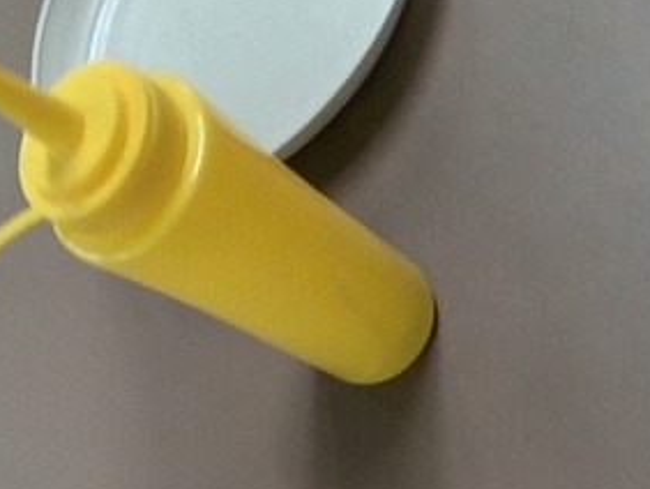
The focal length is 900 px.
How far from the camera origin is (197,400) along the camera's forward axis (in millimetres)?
340

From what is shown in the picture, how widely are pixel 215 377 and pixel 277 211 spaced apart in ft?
0.438

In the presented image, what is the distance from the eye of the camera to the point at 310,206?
9.50 inches

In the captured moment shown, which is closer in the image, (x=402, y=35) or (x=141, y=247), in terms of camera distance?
(x=141, y=247)

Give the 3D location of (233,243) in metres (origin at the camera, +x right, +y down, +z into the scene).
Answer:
(-0.022, 0.000, 0.214)

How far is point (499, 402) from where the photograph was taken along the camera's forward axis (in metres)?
0.281

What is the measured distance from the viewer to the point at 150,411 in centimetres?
35.0

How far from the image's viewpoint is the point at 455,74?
1.098 ft

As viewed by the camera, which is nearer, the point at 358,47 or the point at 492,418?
the point at 492,418

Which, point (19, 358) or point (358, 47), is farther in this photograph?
point (19, 358)

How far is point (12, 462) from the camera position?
379 millimetres

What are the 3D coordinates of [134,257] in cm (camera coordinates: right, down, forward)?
(-4.4, 0.3, 20.3)

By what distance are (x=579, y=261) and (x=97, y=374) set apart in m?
0.202

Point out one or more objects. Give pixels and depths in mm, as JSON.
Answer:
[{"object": "upright yellow bottle", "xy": [224, 227], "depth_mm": 209}]

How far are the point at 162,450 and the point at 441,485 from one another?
11.7cm

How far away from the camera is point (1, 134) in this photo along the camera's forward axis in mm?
463

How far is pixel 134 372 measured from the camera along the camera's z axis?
1.186ft

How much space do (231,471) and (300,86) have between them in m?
0.152
